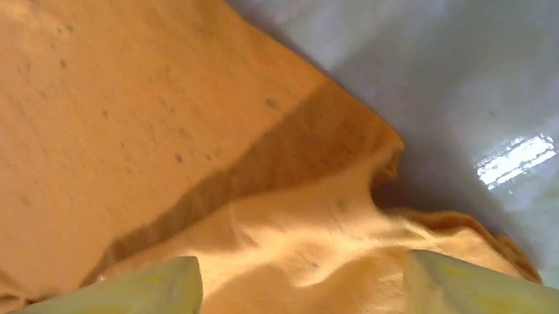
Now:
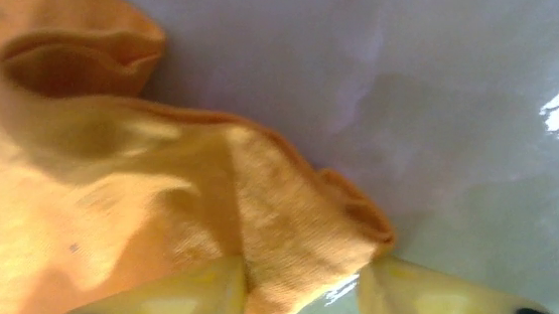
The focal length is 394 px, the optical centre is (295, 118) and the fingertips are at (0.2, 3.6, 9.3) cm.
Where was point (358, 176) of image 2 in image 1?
[522, 238]
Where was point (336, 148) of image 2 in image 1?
[510, 219]
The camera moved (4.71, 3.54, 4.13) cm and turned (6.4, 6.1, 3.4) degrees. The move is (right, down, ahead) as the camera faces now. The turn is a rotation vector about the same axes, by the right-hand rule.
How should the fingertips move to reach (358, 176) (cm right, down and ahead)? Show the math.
Match in image 1: (522, 238)
Lens distortion: small
With the camera's turn undone = (522, 238) rotated by (-6.4, -6.1, -3.4) degrees = (484, 267)
Disparity in x = 484 − 358 = 126 px
Pixels from centre = 484 − 295 = 189 px
Depth = (focal length × move right − pixels from centre × move ahead) / disparity = (394 × 4.71 − 189 × 4.13) / 126 = (1855.74 − 780.57) / 126 = 1075.17 / 126 = 8.5 cm
Right of the camera = (x − centre x) × depth / focal length = (358 − 295) × 8.5 / 394 = 1.4 cm
Down from the camera = (y − centre y) × depth / focal length = (176 − 118) × 8.5 / 394 = 1.3 cm
Offset = (right, down, depth) − fingertips = (1.4, 1.3, 8.5) − (0.2, 3.6, 9.3) = (1.2, -2.3, -0.8) cm
Is that point where the fingertips would close? no
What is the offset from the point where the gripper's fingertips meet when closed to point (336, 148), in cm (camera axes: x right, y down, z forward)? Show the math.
Match in image 1: (510, 219)
Lens distortion: small
With the camera's turn undone = (510, 219) rotated by (-6.4, -6.1, -3.4) degrees = (471, 249)
Disparity in x = 471 − 336 = 135 px
Pixels from centre = 471 − 295 = 176 px
Depth = (focal length × move right − pixels from centre × move ahead) / disparity = (394 × 4.71 − 176 × 4.13) / 135 = (1855.74 − 726.88) / 135 = 1128.86 / 135 = 8.4 cm
Right of the camera = (x − centre x) × depth / focal length = (336 − 295) × 8.4 / 394 = 0.9 cm
Down from the camera = (y − centre y) × depth / focal length = (148 − 118) × 8.4 / 394 = 0.6 cm
Offset = (right, down, depth) − fingertips = (0.9, 0.6, 8.4) − (0.2, 3.6, 9.3) = (0.7, -3.0, -0.9) cm
Is that point where the fingertips would close? no
